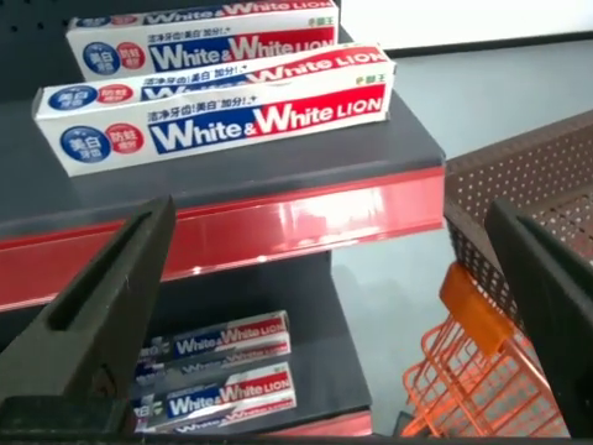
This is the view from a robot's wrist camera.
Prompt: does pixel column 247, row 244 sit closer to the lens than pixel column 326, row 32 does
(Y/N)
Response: Y

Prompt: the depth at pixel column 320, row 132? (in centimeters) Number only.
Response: 28.6

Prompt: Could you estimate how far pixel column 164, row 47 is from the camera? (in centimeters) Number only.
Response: 32.8

